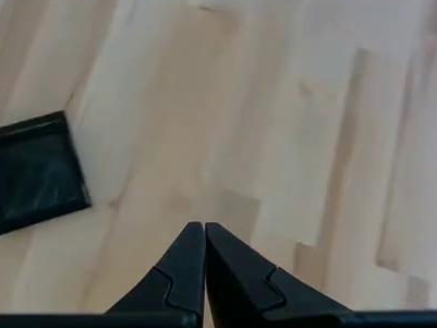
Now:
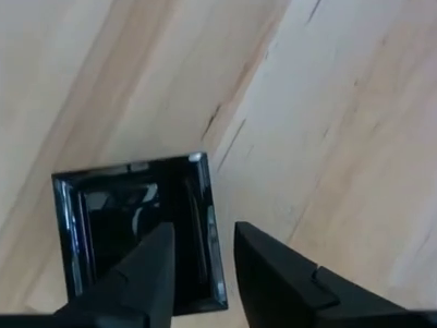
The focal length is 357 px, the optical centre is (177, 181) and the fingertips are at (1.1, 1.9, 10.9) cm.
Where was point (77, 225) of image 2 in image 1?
out of view
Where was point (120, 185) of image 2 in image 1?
[14, 142]
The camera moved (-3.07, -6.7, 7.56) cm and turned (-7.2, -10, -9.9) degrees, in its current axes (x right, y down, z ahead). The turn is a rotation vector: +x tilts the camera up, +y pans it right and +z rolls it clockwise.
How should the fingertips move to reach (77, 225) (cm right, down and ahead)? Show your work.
In image 1: out of view, so can't triangulate
Estimated depth ≈ 14.2 cm
Right of the camera = (x − centre x) × depth ÷ focal length = (77 − 177) × 14.2 ÷ 357 = -4.0 cm
Down from the camera = (y − centre y) × depth ÷ focal length = (225 − 181) × 14.2 ÷ 357 = 1.8 cm
From the fingertips = (right, down, depth) − fingertips = (-4.0, 1.8, 14.2) − (1.1, 1.9, 10.9) = (-5.1, -0.1, 3.3) cm
Would the fingertips close on that exact spot? no
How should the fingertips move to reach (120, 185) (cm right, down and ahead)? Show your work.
In image 1: (14, 142)
Lens distortion: small
With the camera's turn undone = (14, 142) rotated by (7.2, 10, 9.9) degrees = (93, 78)
Shift in y = 78 − 185 = -107 px
Pixels from centre = 78 − 181 = -103 px
Depth = (focal length × move down − pixels from centre × move ahead) ÷ shift = (357 × (-6.7) − (-103) × 7.56) ÷ (-107) = (-2391.9 − (-778.68)) ÷ (-107) = -1613.22 ÷ (-107) = 15.1 cm
Right of the camera = (x − centre x) × depth ÷ focal length = (120 − 177) × 15.1 ÷ 357 = -2.4 cm
Down from the camera = (y − centre y) × depth ÷ focal length = (185 − 181) × 15.1 ÷ 357 = 0.2 cm
From the fingertips = (right, down, depth) − fingertips = (-2.4, 0.2, 15.1) − (1.1, 1.9, 10.9) = (-3.5, -1.7, 4.2) cm
Would the fingertips close on that exact spot? no
